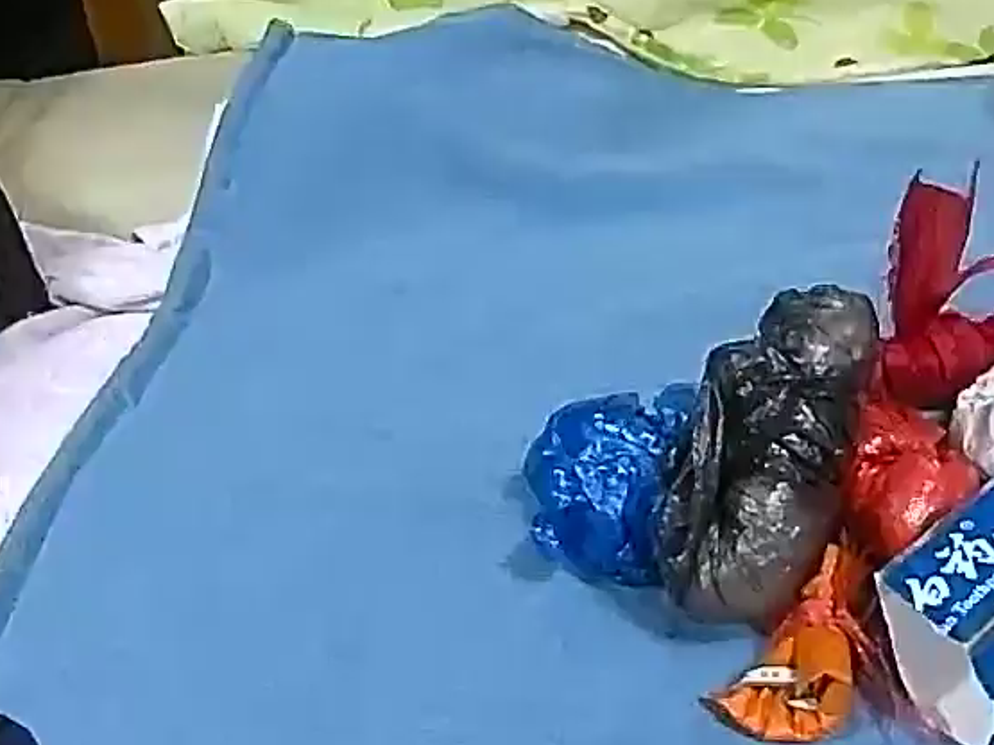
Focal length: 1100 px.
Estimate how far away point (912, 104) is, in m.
0.731
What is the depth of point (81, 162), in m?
0.789
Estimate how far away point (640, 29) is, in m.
0.916
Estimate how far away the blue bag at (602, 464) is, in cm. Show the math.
True size: about 7.0 cm
Edges: (582, 579), (616, 392)
Size in pixels = sqrt((616 - 582)^2 + (579 - 392)^2) = 190 px
Depth = focal length * true size / size in pixels = 1100 * 7.0 / 190 = 40.5 cm
